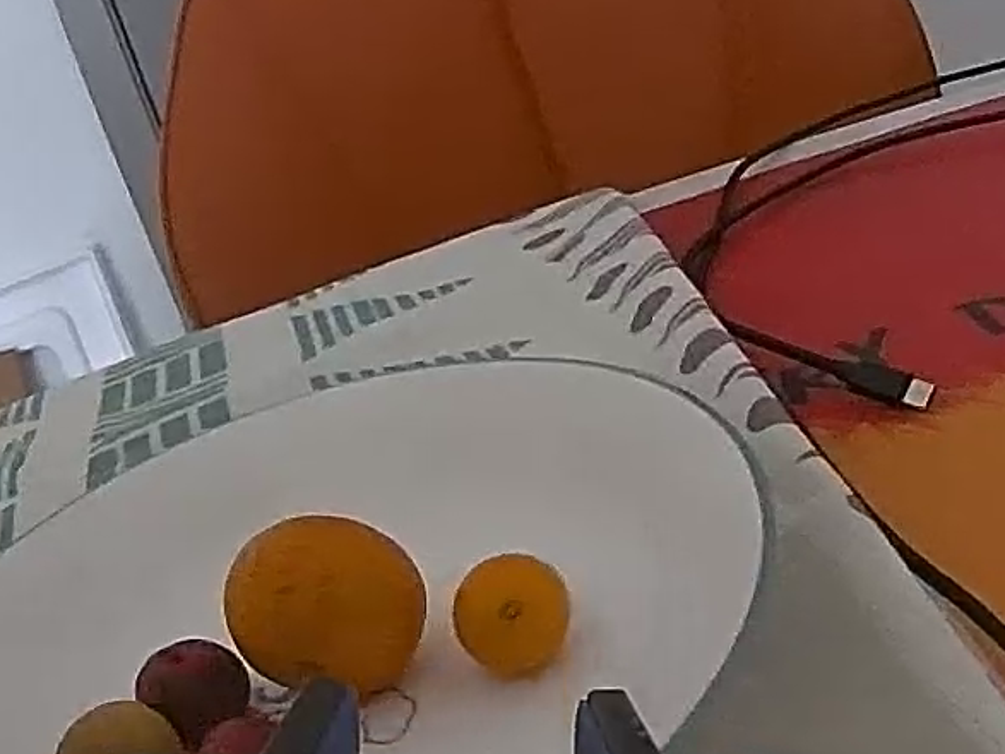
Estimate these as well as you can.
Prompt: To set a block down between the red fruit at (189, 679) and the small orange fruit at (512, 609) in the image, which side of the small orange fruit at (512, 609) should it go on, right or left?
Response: left

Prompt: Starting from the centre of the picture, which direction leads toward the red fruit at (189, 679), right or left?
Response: left

